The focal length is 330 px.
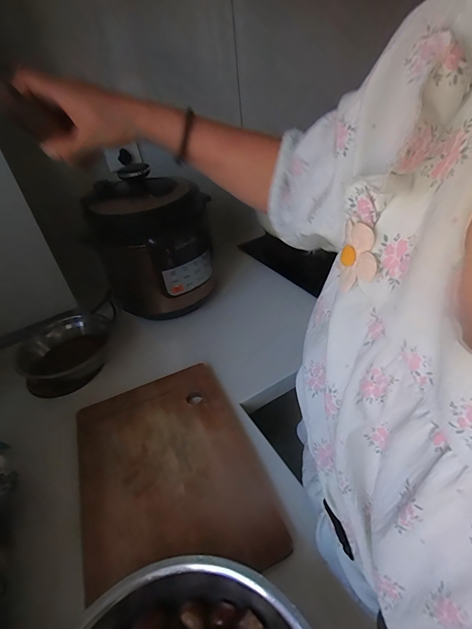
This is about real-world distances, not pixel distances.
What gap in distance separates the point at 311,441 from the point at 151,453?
0.31 m

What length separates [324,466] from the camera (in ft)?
0.98

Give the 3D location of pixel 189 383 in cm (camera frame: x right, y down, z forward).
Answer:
(-9.0, 13.2, 63.1)

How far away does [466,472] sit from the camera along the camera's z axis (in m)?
0.17

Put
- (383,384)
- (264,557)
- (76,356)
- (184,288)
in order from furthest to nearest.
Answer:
(184,288) > (76,356) > (264,557) > (383,384)

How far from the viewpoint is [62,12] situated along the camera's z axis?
0.47 m

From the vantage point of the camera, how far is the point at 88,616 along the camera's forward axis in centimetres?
32.1

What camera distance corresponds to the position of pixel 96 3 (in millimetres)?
560

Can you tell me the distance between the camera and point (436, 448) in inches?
7.28

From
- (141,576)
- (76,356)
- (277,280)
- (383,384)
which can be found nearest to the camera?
(383,384)

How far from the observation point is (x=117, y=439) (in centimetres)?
54.8

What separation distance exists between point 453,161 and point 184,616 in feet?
1.51

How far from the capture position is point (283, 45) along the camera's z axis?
93.1 cm

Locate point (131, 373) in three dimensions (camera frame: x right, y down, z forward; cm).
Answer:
(-22.6, 12.7, 71.4)

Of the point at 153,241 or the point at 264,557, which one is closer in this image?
the point at 264,557

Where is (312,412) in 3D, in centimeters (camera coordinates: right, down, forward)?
(7.4, 9.4, 31.5)

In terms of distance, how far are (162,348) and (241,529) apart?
424 mm

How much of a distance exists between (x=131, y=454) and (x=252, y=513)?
0.21m

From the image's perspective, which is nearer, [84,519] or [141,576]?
[141,576]

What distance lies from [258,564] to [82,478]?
27.9 centimetres

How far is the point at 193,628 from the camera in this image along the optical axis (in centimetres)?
33.7

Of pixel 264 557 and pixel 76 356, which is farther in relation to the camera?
pixel 76 356

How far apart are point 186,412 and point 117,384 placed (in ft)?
0.66
